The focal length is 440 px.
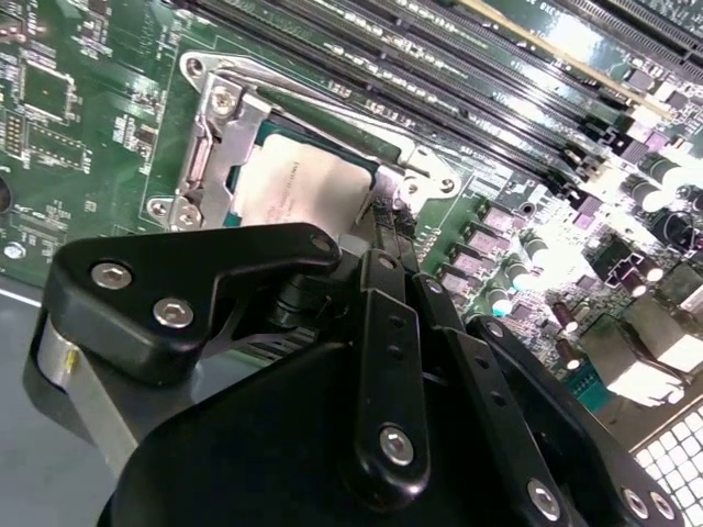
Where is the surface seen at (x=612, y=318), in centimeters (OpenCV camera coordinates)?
(11.1, 2.4, 18.2)

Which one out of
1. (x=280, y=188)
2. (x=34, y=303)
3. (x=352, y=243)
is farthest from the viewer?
(x=34, y=303)

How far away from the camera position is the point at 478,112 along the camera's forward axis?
142mm

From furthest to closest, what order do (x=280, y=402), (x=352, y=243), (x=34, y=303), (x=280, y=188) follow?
1. (x=34, y=303)
2. (x=280, y=188)
3. (x=352, y=243)
4. (x=280, y=402)

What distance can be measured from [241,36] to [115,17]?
4.0cm

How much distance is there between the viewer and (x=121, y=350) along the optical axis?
0.067 m

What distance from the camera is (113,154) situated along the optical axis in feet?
0.516

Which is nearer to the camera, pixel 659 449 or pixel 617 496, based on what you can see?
pixel 617 496

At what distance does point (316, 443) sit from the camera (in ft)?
0.216

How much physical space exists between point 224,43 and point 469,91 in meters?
0.079

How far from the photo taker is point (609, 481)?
0.261ft

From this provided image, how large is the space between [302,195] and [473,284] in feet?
0.261

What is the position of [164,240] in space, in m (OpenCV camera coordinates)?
(-0.036, -0.004, 0.085)

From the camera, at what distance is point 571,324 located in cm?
17.4

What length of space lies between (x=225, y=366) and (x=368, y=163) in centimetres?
11.6

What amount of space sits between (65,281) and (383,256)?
7.9 cm

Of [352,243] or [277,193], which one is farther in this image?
[277,193]

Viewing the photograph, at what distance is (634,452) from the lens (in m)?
0.176

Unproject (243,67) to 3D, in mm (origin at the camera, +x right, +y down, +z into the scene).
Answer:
(-34, -62, 138)

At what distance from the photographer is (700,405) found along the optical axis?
15.9 cm

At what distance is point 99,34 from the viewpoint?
5.38 inches

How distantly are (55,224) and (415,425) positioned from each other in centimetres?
17.2
